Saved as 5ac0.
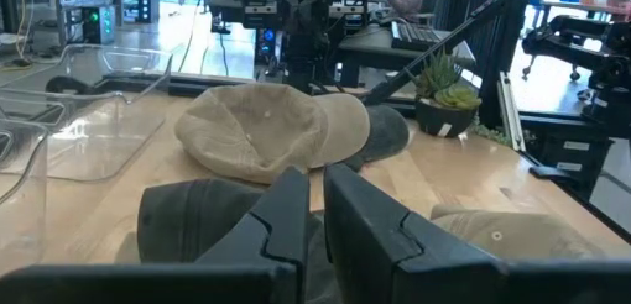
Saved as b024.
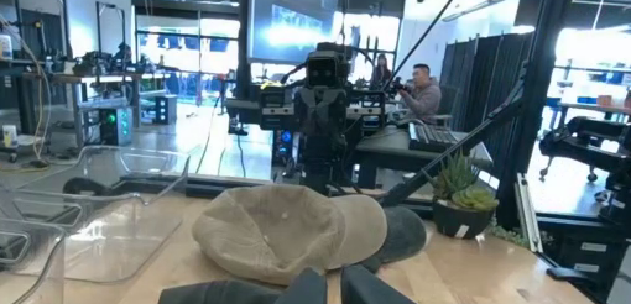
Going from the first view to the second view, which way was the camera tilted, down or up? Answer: up
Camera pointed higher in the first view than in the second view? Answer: no
